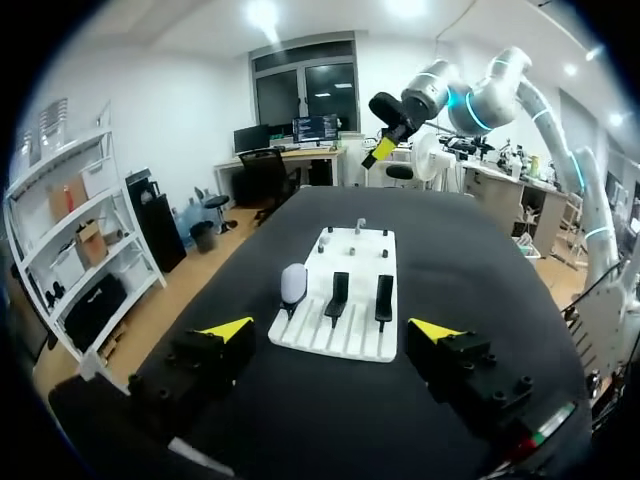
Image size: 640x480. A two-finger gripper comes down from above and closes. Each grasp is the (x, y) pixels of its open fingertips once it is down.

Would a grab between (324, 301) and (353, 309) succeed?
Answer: Yes

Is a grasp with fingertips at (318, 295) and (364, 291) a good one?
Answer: Yes

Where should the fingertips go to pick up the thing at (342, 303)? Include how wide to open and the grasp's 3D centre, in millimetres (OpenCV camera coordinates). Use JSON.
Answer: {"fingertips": [[322, 302], [354, 306]], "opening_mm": 42, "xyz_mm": [12, 79, 268]}

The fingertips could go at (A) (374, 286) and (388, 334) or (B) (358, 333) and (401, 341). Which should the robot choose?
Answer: A

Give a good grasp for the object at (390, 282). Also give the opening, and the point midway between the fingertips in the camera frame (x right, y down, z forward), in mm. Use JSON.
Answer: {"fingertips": [[367, 307], [398, 309]], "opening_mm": 41, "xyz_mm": [69, 82, 257]}

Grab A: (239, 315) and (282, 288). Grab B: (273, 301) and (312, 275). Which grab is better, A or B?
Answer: B

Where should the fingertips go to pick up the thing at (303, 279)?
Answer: [[277, 288], [312, 291]]

